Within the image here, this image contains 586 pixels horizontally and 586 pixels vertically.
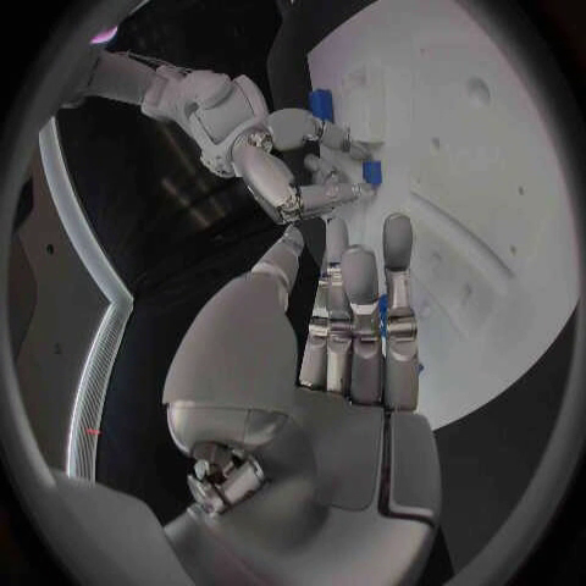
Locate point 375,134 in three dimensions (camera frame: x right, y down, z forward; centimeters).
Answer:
(8.1, -12.9, 12.8)

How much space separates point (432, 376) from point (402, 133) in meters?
0.21

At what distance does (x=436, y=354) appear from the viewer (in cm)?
14.2

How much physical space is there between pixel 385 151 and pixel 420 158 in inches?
1.89

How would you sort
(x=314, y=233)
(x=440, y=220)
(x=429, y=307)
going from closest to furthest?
(x=440, y=220) < (x=429, y=307) < (x=314, y=233)

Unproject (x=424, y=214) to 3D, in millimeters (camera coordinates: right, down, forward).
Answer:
(116, -57, 117)

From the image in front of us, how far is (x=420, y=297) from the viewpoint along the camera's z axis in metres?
0.15

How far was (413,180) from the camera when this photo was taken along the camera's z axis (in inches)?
4.54

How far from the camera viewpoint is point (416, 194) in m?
0.12

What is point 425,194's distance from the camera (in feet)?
0.35

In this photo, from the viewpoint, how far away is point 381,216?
17.7 cm

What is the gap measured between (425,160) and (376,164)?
0.207 ft

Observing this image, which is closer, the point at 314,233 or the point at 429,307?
the point at 429,307

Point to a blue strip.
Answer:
(385, 320)

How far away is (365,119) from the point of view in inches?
4.83

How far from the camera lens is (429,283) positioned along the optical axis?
13.2cm

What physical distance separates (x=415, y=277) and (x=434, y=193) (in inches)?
2.95
